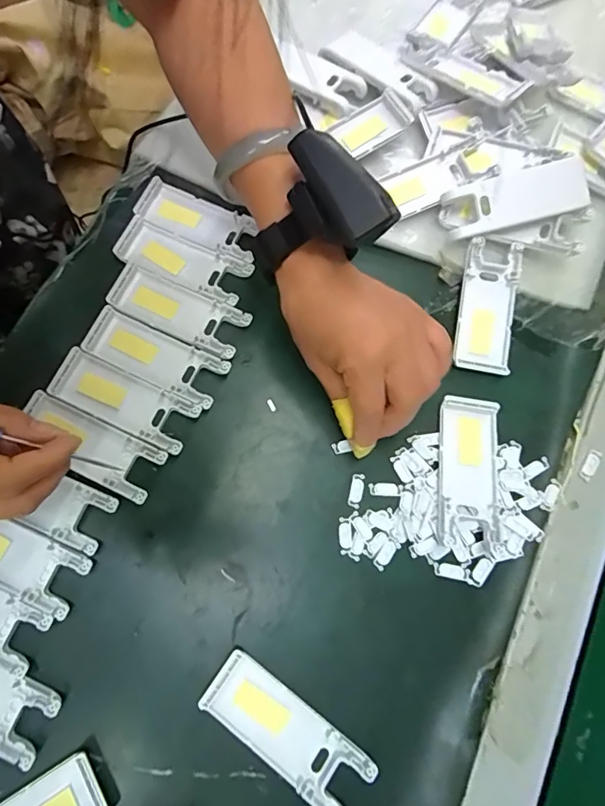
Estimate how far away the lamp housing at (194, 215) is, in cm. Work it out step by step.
Opposite edges: (134, 206), (253, 259)
Real size ≈ 10.5 cm
Size in the image = sqrt((253 - 134)^2 + (259 - 206)^2) = 130 px
Focal length ≈ 460 px
Distance = focal length * real size / size in the image = 460 * 10.5 / 130 = 37.2 cm
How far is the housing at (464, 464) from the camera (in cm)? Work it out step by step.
Opposite edges: (455, 396), (452, 546)
Real size ≈ 10.5 cm
Size in the image = sqrt((455 - 452)^2 + (546 - 396)^2) = 150 px
Distance = focal length * real size / size in the image = 460 * 10.5 / 150 = 32.2 cm
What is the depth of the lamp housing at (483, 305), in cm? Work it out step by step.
Opposite edges: (494, 243), (480, 371)
Real size ≈ 9.8 cm
Size in the image = sqrt((494 - 480)^2 + (371 - 243)^2) = 129 px
Distance = focal length * real size / size in the image = 460 * 9.8 / 129 = 34.9 cm
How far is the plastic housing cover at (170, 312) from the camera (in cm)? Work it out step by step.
Opposite edges: (107, 295), (235, 350)
Real size ≈ 10.7 cm
Size in the image = sqrt((235 - 107)^2 + (350 - 295)^2) = 139 px
Distance = focal length * real size / size in the image = 460 * 10.7 / 139 = 35.4 cm
